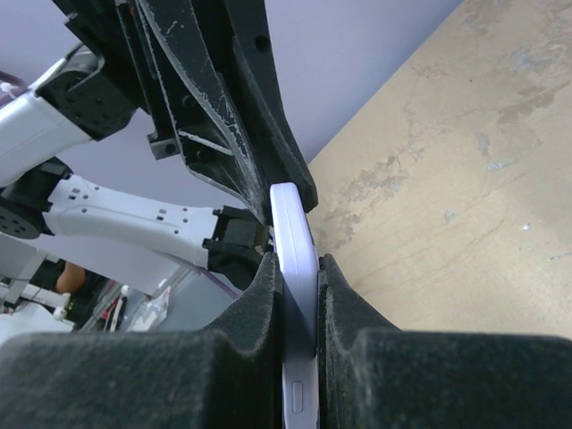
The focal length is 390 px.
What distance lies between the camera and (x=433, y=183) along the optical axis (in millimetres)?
456

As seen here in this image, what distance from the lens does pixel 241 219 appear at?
0.494 meters

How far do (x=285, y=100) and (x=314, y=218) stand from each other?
0.228 meters

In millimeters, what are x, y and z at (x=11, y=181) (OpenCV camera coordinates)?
(-294, -35, 429)

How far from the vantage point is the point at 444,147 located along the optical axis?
1.544 ft

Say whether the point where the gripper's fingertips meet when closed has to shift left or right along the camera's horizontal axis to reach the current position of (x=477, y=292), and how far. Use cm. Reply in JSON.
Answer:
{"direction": "right", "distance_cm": 16.9}

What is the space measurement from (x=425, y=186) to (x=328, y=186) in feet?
0.669

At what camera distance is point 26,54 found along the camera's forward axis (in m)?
0.617

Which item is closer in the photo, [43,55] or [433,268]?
[433,268]

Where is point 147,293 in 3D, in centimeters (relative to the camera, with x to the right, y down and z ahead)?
(-41.2, 23.6, 117.4)

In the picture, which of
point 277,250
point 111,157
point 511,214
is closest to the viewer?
point 277,250

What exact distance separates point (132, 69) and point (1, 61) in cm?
48.1

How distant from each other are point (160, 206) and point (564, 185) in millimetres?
434

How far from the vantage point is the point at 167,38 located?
0.565 ft

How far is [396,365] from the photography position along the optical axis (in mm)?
32

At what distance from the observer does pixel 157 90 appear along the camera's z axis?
0.212 metres

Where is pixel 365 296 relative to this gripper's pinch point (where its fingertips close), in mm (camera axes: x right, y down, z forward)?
(88, 79, 302)

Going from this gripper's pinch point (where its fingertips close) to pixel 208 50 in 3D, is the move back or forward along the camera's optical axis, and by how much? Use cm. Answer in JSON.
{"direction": "forward", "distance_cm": 4.2}

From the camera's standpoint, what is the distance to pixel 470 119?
45.9 centimetres

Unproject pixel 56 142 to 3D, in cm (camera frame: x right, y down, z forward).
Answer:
(-20.7, -6.5, 36.1)

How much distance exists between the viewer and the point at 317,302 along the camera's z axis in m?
0.094

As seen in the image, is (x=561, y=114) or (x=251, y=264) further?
(x=251, y=264)

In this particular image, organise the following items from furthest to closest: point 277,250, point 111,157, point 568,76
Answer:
point 111,157 → point 568,76 → point 277,250

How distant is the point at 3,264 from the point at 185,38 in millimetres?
1224

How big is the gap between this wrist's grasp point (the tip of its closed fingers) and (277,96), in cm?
8.0

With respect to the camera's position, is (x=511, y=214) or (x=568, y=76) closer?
(x=511, y=214)

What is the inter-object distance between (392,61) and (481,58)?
200 millimetres
